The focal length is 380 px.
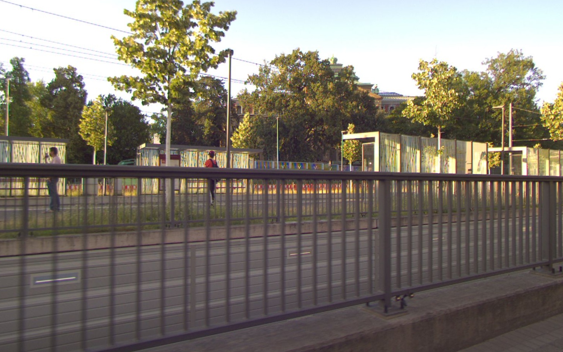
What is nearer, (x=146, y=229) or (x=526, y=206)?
(x=526, y=206)

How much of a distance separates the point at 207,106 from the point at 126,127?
993 inches

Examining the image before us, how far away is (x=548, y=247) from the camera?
4309mm

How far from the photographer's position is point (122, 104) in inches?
2235

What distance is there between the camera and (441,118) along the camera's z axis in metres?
14.1

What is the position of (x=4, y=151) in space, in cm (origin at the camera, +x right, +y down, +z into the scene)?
(-1358, -115, 1770)

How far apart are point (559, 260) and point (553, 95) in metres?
18.7

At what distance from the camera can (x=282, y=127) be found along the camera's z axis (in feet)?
193

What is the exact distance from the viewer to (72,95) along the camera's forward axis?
2162 inches

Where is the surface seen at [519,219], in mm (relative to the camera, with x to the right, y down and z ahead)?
(2371, 413, 3963)

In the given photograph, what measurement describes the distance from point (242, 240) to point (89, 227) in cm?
299

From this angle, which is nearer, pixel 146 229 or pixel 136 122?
pixel 146 229

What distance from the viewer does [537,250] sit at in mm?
4164

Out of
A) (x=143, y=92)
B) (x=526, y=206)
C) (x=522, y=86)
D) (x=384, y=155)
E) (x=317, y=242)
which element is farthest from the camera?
(x=522, y=86)

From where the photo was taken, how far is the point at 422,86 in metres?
14.7

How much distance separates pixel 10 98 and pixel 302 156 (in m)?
43.3

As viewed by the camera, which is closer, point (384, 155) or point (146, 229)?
point (146, 229)

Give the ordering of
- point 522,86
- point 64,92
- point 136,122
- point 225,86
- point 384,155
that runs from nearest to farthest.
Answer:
point 225,86 → point 384,155 → point 136,122 → point 64,92 → point 522,86

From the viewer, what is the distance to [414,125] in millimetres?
69669

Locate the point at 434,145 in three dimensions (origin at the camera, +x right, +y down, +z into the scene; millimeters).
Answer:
(5553, -1063, 14190)

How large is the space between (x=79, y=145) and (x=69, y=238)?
199 feet

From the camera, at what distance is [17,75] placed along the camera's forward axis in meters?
52.6

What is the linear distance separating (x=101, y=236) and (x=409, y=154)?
1253 centimetres
